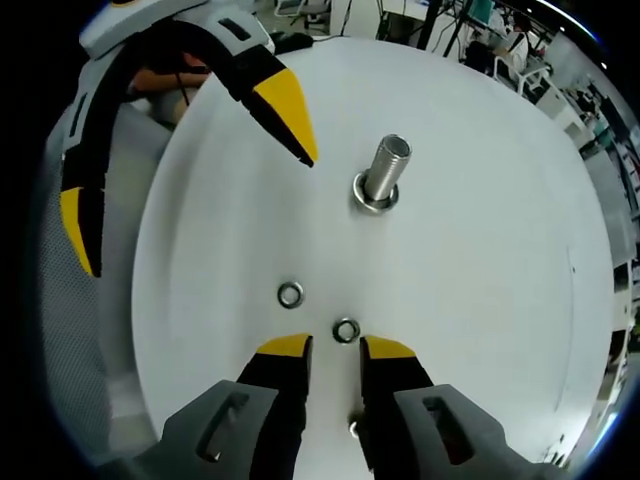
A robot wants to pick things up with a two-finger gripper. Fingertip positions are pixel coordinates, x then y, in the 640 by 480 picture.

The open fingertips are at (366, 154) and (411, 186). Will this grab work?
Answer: Yes

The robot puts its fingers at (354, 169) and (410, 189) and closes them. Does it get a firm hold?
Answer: Yes

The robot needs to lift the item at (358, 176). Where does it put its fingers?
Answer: [[354, 164], [410, 190]]

